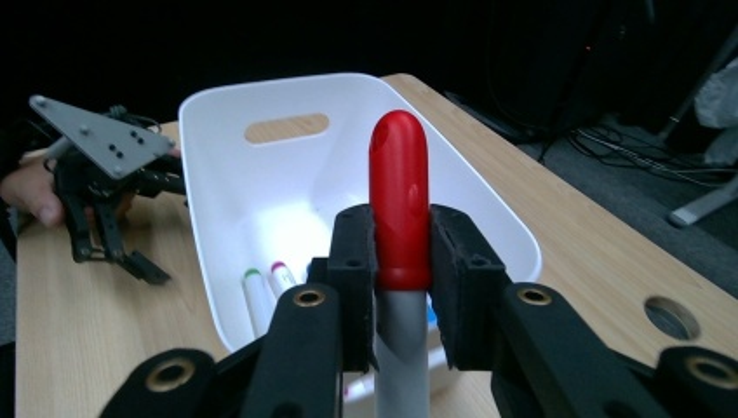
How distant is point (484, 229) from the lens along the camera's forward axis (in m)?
0.26

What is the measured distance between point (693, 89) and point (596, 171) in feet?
2.01

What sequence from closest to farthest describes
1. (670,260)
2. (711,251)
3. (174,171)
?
(174,171)
(670,260)
(711,251)

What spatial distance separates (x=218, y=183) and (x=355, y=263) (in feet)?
1.03

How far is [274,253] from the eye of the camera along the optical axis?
37.8 centimetres

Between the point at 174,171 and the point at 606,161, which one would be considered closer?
the point at 174,171

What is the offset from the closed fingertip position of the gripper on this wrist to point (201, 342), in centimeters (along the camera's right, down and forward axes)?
(-14.7, 10.4, 20.0)

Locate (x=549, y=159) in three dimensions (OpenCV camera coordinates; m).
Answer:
(0.816, -0.224, 1.704)

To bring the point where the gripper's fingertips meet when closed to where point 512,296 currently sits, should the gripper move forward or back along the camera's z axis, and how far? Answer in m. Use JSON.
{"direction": "back", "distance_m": 0.043}

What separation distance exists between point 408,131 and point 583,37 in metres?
1.62

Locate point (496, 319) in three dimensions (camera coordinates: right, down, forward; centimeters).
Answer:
(2.5, 2.1, 7.2)

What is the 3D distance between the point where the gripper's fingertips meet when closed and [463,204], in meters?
0.18

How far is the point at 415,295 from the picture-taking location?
96 mm

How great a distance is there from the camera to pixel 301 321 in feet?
0.20

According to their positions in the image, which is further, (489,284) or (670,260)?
(670,260)

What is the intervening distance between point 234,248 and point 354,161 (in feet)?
0.50

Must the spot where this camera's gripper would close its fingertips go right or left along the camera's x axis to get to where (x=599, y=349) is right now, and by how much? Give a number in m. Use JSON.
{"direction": "right", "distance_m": 0.025}

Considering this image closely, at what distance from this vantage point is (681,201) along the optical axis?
61.49 inches

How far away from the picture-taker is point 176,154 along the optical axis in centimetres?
37.7

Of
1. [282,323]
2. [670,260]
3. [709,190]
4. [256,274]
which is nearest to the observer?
[282,323]

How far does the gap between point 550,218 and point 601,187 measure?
1.37 metres

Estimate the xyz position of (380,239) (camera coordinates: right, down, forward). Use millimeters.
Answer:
(3, 8, 99)

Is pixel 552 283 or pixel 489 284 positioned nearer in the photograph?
pixel 489 284

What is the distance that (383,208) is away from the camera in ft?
0.33

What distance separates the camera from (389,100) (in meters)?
0.35

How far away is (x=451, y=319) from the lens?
0.264ft

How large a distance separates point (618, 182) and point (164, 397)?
75.99 inches
